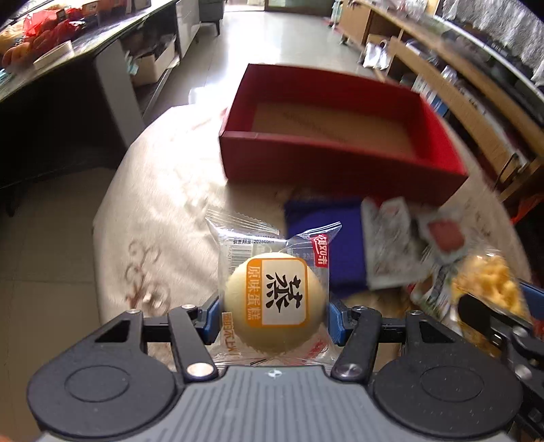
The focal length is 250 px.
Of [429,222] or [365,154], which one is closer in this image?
[365,154]

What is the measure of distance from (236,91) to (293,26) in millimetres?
1793

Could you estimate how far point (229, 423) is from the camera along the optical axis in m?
0.042

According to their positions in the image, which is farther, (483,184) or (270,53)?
(270,53)

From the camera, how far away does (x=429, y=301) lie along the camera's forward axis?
0.198 metres

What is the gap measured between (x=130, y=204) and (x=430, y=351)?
0.289 meters

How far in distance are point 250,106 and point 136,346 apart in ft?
1.035

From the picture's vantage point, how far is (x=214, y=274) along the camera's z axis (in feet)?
0.724

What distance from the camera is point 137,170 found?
0.269 m

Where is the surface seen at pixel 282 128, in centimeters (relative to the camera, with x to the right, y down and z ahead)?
(1.0, -14.3, 31.4)

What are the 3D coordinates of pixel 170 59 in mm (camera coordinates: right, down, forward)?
(-371, -626, 675)

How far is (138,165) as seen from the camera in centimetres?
27.3

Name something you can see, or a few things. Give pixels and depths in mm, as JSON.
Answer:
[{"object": "soft cake", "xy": [274, 303], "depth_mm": 111}]

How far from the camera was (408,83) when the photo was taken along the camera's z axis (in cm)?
72.5

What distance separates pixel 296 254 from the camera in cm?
12.6

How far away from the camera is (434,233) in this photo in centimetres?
24.6

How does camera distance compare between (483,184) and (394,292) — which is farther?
(483,184)

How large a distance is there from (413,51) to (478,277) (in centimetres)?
83.5
